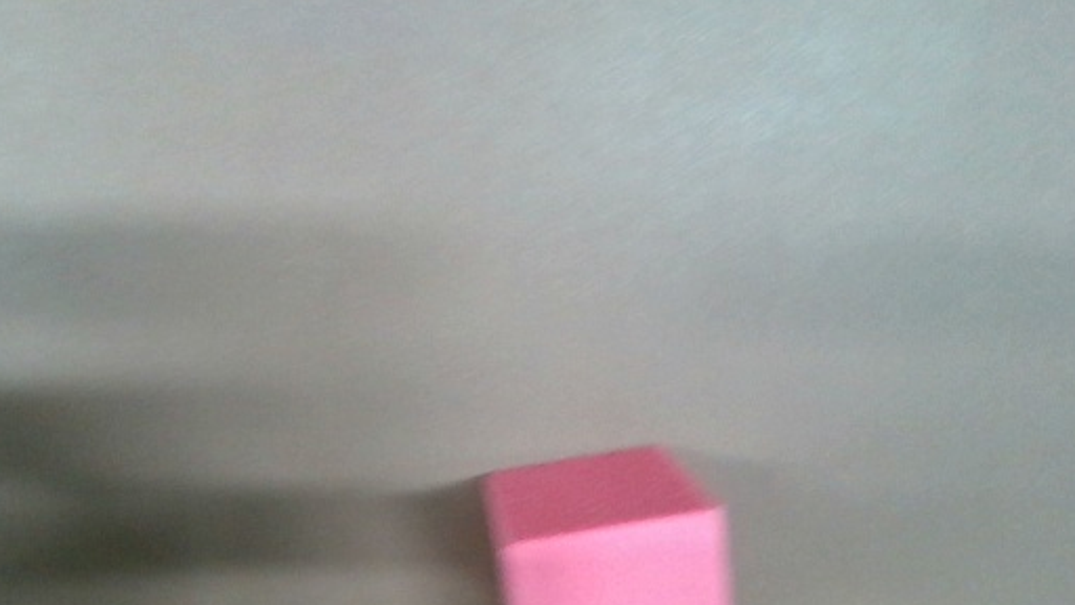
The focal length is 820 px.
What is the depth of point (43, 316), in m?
0.262
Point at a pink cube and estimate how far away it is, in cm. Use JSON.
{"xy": [609, 545], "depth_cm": 22.7}
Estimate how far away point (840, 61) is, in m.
0.243
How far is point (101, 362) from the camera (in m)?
0.266
